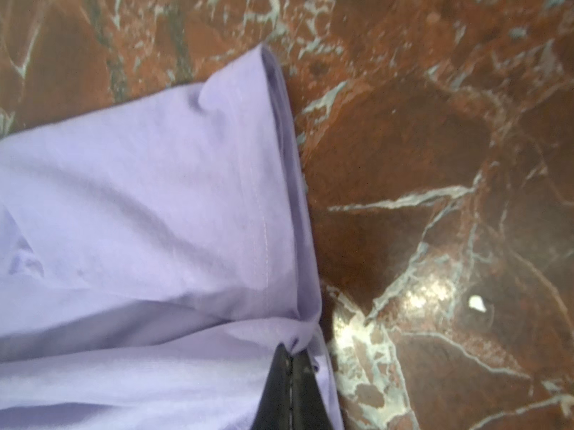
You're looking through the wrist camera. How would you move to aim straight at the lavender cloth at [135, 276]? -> 8.2 cm to the left; 0.0 cm up
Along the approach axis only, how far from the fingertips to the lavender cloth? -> 4.4 cm
